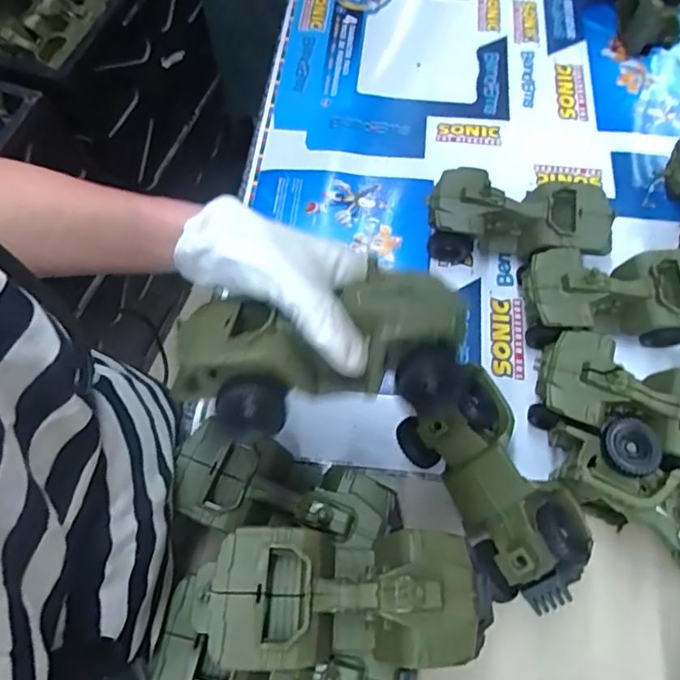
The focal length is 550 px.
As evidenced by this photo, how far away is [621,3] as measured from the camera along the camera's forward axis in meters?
0.660

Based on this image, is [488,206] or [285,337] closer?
[285,337]

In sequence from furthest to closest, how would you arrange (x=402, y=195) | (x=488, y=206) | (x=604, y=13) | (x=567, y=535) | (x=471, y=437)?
(x=604, y=13) → (x=402, y=195) → (x=488, y=206) → (x=471, y=437) → (x=567, y=535)

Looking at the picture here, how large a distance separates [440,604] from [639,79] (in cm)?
66.2

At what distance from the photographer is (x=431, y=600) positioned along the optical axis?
36.2cm

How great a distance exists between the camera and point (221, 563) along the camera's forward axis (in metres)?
0.375

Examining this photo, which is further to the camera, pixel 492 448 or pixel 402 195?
pixel 402 195

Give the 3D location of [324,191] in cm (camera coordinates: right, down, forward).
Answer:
(-1.7, -17.2, 61.7)

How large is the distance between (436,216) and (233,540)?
340 millimetres

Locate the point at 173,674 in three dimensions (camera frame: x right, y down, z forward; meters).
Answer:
(-0.113, 0.227, 0.409)

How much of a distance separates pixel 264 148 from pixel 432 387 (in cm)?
42.6

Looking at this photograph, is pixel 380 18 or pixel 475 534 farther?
pixel 380 18

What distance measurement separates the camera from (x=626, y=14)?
666 millimetres

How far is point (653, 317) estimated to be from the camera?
48.9 centimetres

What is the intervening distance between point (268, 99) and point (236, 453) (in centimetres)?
43.5

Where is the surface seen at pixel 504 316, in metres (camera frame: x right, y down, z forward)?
(0.169, -0.025, 0.555)

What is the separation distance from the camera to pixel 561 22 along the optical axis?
2.278ft

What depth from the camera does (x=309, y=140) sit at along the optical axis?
651mm

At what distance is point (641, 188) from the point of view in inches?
23.96

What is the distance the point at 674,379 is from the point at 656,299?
0.074 meters

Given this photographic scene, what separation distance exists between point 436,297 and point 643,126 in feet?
1.572

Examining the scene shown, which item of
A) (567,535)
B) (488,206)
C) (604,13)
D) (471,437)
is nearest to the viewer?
(567,535)

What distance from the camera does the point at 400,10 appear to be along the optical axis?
27.39 inches
